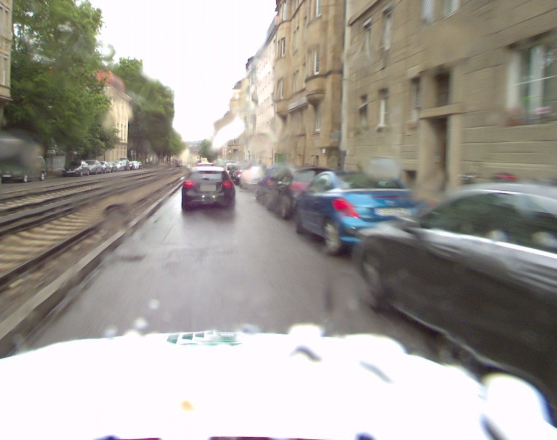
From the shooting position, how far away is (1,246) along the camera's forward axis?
295 inches

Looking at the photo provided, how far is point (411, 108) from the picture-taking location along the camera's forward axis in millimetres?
15898

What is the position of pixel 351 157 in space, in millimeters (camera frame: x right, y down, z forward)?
(3145, -2906, 21459)

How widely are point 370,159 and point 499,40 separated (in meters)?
8.31

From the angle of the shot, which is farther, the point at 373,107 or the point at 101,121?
the point at 101,121

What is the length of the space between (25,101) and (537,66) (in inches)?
1350

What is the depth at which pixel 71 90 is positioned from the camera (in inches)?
1343

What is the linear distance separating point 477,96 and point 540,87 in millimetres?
1408

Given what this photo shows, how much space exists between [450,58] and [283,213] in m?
6.04

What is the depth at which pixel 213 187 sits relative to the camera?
13821 mm

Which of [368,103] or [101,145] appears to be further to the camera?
[101,145]

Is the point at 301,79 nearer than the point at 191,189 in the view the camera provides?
No

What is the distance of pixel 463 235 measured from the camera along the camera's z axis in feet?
12.0

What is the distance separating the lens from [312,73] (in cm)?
2678

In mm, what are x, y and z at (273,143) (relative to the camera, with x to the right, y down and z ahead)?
(-765, -7132, 42531)

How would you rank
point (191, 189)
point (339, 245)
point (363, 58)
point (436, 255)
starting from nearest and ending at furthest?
point (436, 255)
point (339, 245)
point (191, 189)
point (363, 58)

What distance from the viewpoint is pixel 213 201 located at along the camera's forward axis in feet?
45.6

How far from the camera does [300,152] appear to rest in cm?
3186

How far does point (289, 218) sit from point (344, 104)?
14334mm

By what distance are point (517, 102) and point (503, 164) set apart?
1459 mm

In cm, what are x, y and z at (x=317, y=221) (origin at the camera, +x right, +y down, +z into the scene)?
(64, -1, 877)

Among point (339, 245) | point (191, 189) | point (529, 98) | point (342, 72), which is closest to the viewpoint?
point (339, 245)

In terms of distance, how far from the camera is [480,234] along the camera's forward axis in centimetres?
357
